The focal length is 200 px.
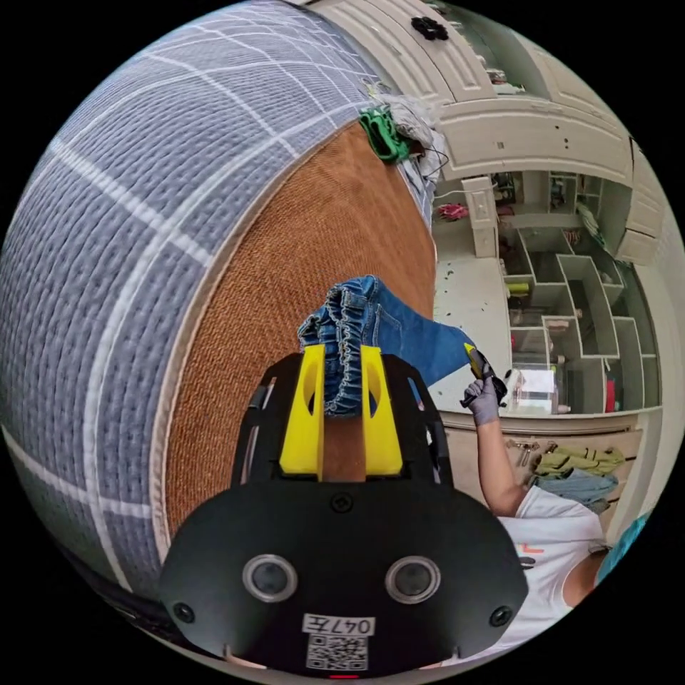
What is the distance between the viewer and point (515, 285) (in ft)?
6.242

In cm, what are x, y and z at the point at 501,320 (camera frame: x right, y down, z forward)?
(175.1, -30.2, 181.3)

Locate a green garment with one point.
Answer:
(382,133)

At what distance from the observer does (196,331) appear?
16.3cm

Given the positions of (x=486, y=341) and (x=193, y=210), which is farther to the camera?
(x=486, y=341)

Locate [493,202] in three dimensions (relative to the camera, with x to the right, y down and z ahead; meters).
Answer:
(1.402, -1.363, 1.255)

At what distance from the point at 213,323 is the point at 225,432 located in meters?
0.118

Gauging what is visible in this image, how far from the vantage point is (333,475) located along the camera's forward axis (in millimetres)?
333

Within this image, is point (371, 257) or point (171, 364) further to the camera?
point (371, 257)

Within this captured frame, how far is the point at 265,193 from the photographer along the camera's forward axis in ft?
0.704

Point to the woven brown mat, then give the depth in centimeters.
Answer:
(300, 235), 27.7 centimeters

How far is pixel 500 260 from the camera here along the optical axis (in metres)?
2.040

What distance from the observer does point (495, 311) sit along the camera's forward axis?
187.5cm

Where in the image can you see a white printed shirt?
(552, 521)

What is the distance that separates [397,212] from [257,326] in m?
0.679

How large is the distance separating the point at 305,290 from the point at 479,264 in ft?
9.108

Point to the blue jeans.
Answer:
[371, 325]

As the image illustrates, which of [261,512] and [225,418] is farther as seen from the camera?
[225,418]

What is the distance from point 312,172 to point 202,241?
0.266m

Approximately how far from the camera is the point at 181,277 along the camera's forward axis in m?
0.148

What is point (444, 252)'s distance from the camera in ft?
8.060
